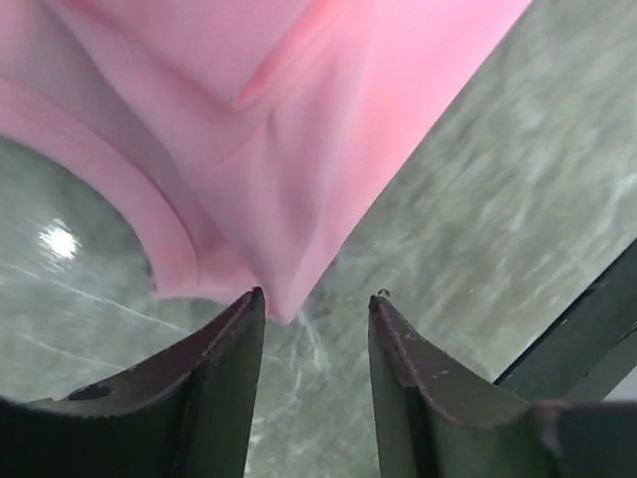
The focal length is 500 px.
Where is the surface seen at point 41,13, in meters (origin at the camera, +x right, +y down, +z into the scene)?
(-0.068, -0.056, 0.125)

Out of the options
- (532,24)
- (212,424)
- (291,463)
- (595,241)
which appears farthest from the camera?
(595,241)

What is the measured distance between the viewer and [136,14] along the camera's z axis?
12.4 cm

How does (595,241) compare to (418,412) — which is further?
(595,241)

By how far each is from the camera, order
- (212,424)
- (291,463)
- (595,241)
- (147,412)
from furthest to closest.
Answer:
(595,241) > (291,463) > (212,424) > (147,412)

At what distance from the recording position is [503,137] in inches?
8.22

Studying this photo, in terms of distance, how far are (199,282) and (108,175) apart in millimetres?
46

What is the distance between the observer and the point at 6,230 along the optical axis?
14.4 cm

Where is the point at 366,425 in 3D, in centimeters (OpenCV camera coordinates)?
(2.5, 9.9, 26.1)

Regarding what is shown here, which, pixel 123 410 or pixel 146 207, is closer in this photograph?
pixel 123 410

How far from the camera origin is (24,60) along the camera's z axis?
0.127 meters

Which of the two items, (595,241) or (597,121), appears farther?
(595,241)

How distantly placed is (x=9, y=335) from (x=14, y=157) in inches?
2.30

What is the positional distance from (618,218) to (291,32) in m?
0.228

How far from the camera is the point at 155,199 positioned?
0.511 ft

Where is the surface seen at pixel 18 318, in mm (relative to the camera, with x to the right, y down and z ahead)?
(-94, 25, 157)

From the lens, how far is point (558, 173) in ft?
0.769

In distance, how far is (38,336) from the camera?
16.2cm

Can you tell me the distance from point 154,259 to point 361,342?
0.351 ft

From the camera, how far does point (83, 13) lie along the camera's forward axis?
0.403 ft

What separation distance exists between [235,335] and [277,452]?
15.7cm

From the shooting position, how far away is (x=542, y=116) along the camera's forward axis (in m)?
0.213

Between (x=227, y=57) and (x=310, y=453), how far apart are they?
19.7 centimetres
